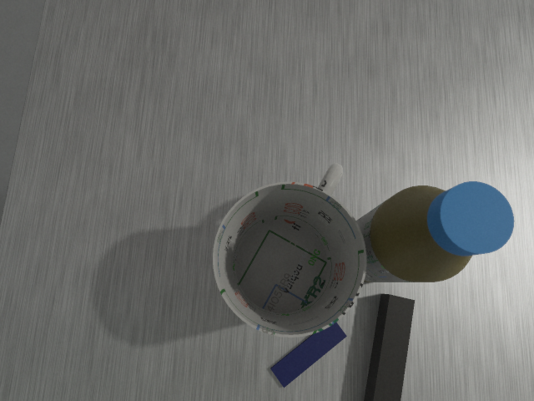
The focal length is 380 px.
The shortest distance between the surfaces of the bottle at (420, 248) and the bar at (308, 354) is 37 millimetres.
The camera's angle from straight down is 12 deg.
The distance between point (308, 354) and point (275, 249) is 84 millimetres.
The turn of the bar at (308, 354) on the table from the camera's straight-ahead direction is 52 deg.
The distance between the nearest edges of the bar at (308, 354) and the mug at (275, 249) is 19 millimetres.
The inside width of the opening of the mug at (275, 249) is 81 millimetres.
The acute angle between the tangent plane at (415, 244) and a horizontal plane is 68 deg.
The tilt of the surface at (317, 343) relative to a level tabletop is 0 deg.
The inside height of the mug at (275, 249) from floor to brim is 102 millimetres.
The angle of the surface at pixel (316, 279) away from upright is 90 deg.
